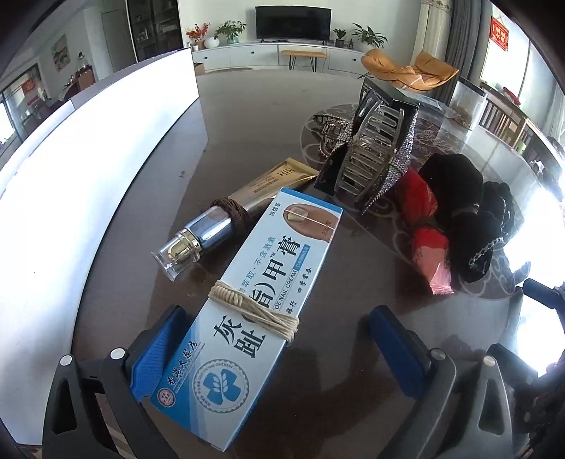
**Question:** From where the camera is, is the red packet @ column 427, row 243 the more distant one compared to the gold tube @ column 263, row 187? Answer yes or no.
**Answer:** No

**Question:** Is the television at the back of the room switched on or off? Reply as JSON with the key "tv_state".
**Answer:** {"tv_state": "off"}

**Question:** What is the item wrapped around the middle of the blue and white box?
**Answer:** It is a beige elastic band or hair tie.

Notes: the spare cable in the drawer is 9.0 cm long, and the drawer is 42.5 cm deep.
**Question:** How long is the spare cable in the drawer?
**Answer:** 9.0 cm

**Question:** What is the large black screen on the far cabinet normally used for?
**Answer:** Watching TV

